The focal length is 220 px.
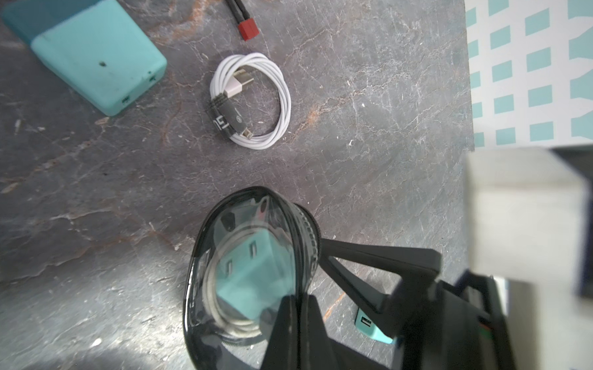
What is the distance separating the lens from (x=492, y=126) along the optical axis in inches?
18.29

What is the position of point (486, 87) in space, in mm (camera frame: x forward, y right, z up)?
(463, 397, 191)

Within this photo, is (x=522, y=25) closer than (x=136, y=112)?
No

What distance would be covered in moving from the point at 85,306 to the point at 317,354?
0.133 metres

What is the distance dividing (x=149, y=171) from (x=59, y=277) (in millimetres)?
65

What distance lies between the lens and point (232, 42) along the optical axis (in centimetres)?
16.6

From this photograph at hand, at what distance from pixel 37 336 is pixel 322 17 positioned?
0.963ft

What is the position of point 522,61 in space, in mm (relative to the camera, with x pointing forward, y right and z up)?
(415, 425, 217)

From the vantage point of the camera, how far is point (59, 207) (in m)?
0.114

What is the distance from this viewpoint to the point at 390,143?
28.4cm

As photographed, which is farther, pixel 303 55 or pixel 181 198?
pixel 303 55

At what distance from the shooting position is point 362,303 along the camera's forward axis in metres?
0.156

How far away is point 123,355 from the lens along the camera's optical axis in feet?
0.423

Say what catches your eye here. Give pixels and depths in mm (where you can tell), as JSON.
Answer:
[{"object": "pouch", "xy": [199, 266]}, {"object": "tabletop", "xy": [354, 163], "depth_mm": 244}]

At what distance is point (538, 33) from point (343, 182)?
485 millimetres

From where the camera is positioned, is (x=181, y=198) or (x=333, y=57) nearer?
(x=181, y=198)

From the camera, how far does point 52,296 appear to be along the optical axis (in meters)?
0.113

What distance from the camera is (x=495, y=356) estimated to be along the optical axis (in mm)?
98
